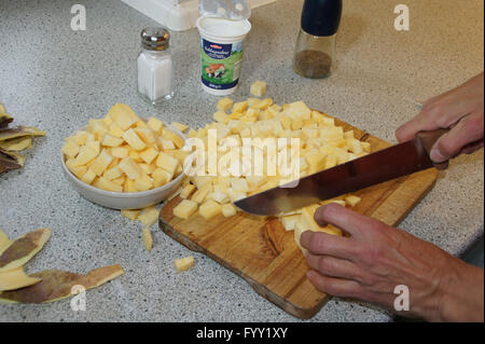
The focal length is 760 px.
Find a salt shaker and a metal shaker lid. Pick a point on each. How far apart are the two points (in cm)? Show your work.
Salt shaker: at (155, 66), depth ≈ 104.1 cm
Metal shaker lid: at (155, 39), depth ≈ 100.8 cm
Difference across the image ≈ 3.1 cm
Depth difference = 104.1 − 100.8 = 3.3 cm
Total distance = √(difference across the image² + depth difference²) = √(3.1² + 3.3²) = 4.5 cm
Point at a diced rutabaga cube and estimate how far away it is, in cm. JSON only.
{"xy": [123, 115], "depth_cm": 90.5}
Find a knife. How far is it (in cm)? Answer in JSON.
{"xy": [348, 177], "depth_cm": 89.1}
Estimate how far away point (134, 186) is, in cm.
88.6
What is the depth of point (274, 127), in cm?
97.8
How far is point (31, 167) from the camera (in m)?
0.956
